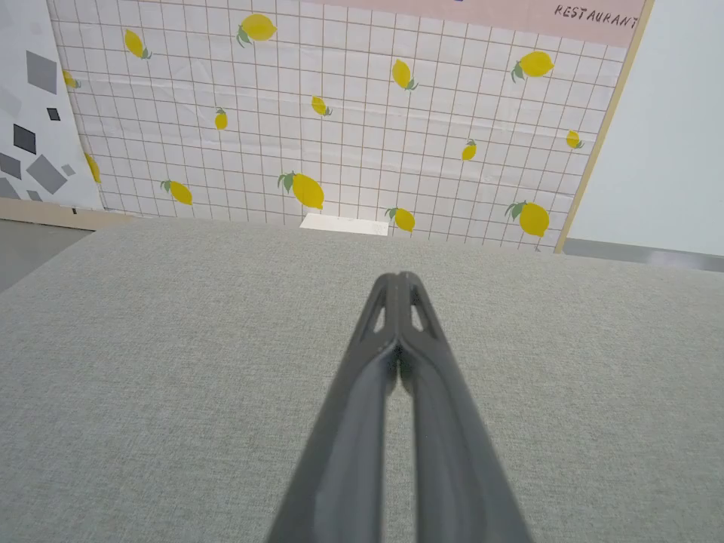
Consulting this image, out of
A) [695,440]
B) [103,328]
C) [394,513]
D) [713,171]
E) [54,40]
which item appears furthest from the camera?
[713,171]

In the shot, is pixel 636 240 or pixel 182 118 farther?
pixel 636 240

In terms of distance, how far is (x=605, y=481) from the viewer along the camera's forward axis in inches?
8.06

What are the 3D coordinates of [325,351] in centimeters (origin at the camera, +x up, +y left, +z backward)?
(-5.9, 2.7, -27.8)

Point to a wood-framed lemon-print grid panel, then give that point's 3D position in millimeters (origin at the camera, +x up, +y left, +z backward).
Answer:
(356, 129), at (329, 13, -842)

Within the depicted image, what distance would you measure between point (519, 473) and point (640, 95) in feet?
3.593

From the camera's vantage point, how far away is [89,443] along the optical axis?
218mm

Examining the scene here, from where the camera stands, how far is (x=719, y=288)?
405 mm

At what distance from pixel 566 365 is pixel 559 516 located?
11.7 cm

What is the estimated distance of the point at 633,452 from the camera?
220mm

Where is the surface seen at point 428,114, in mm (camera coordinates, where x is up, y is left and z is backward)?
(354, -149, -807)

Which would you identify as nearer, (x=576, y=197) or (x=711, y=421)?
(x=711, y=421)

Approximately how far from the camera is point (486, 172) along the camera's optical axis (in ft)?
2.833

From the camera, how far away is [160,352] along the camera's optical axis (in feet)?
0.899

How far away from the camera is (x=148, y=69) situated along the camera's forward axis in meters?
0.813

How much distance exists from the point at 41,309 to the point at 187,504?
9.14 inches

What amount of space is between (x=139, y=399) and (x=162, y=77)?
0.833 metres

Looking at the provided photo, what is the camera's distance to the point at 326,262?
15.18 inches
